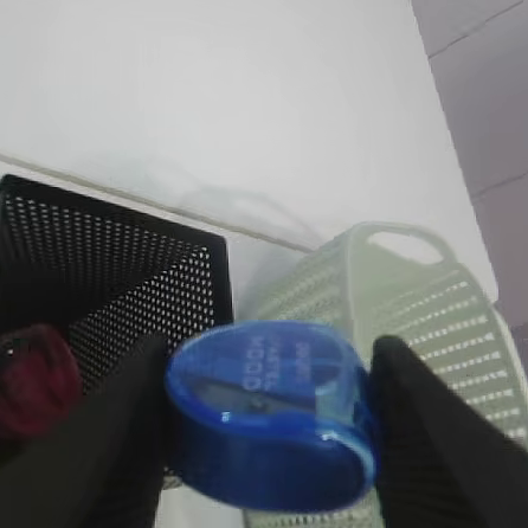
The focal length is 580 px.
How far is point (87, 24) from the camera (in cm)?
34.0
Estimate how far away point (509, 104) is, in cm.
136.4
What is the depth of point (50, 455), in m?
0.076
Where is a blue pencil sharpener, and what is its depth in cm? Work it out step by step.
Location: (270, 412)
Edge pixels: (173, 422), (369, 412)
Span in pixels = sqrt((369 - 173)^2 + (422 - 412)^2) = 196 px
Real span ≈ 3.3 cm
Depth = focal length * real span / span in pixels = 580 * 3.3 / 196 = 9.8 cm
